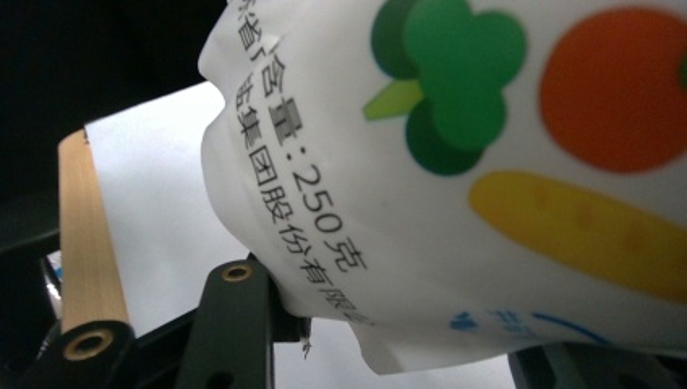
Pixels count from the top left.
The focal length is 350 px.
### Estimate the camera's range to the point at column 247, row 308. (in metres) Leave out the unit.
0.071

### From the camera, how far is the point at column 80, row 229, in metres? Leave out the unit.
0.250

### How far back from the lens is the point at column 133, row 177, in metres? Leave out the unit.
0.264

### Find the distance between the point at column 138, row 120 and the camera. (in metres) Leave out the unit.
0.337

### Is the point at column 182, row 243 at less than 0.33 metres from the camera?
Yep.

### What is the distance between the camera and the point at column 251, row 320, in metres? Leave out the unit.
0.068

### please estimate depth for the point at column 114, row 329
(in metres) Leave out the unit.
0.064

